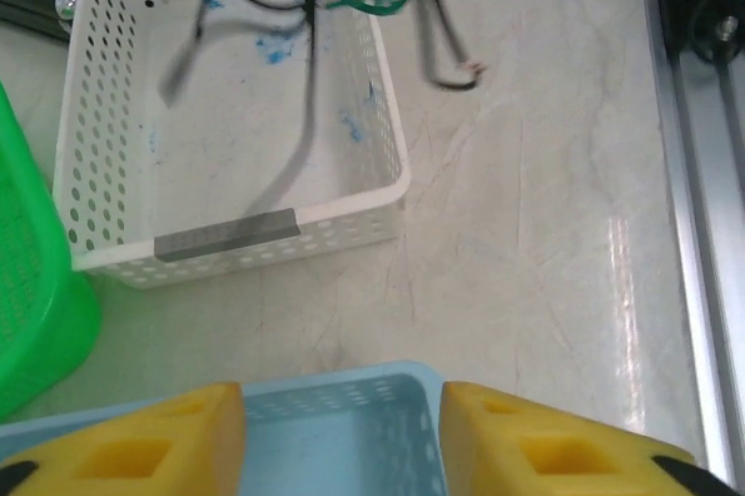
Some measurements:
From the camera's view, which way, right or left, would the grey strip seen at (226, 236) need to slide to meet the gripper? right
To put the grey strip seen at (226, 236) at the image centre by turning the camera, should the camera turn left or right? left
